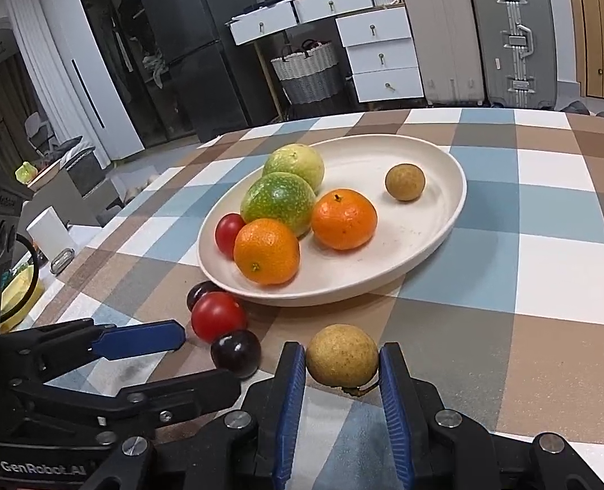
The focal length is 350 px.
Compute the depth of the tan longan at pixel (343, 355) in camera coordinates. A rough figure will do. ~12 cm.
Find the depth of point (141, 113). A rough figure will do. ~337 cm.
In terms of distance from the camera, by what margin does point (328, 63) exceed point (389, 136)? A rough figure will do. ~168 cm.
How far is point (360, 42) to the tan longan at pixel (343, 355)? A rough figure will do. ~201 cm.
Depth of point (360, 42) from the viewer? A rough figure will do. ~170 cm.
Figure out whether point (458, 131) or point (344, 465) is nearer the camera. Point (344, 465).
Are the camera and point (303, 463) less than 7 cm apart? Return a boolean. False
